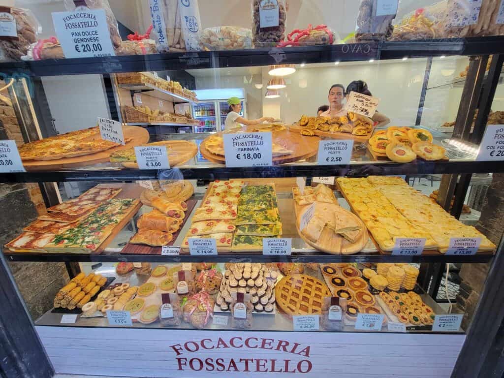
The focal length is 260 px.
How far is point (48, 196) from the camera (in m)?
1.390
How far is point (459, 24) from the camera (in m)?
0.817
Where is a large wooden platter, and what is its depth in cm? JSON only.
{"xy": [92, 158], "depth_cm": 102.5}
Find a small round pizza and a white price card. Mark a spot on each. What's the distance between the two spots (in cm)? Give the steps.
Small round pizza: at (428, 150), depth ≈ 94.3 cm
White price card: at (83, 33), depth ≈ 85.8 cm
Gap in the image plane ≈ 124.2 cm
Depth gap = 94.3 - 85.8 = 8.5 cm
Distance = sqrt(gap in the image plane^2 + depth gap^2) = sqrt(124.2^2 + 8.5^2) = 124.5 cm
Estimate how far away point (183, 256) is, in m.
1.093
